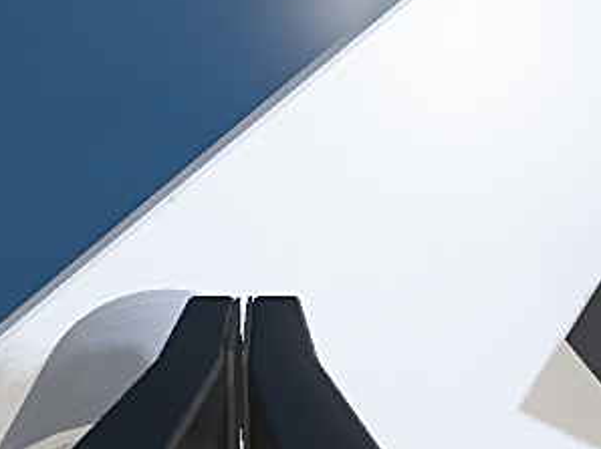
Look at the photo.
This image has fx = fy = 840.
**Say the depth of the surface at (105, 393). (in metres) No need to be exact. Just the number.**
0.21

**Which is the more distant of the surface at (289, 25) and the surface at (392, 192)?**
surface at (289, 25)

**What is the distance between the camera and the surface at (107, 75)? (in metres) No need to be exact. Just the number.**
0.87

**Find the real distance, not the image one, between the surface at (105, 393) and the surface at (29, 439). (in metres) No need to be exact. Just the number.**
0.02

